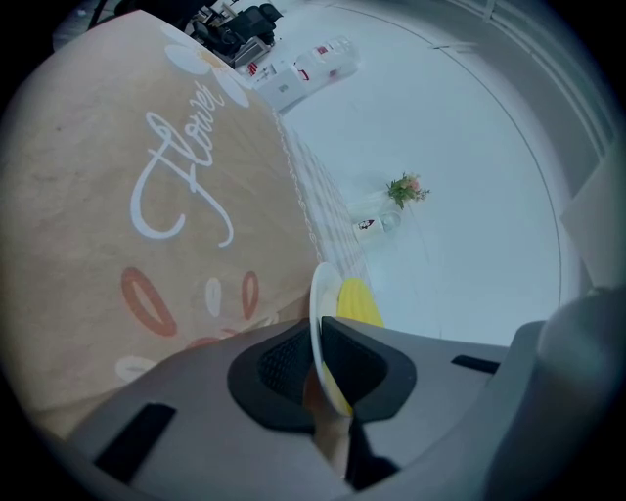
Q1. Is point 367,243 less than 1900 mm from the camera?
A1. Yes.

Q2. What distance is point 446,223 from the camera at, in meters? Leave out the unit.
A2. 0.614

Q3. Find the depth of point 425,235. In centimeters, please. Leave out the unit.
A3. 66.4

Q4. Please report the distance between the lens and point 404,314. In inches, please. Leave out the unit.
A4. 27.8

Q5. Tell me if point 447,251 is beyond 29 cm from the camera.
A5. Yes.

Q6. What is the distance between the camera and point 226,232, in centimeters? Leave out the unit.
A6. 8.9

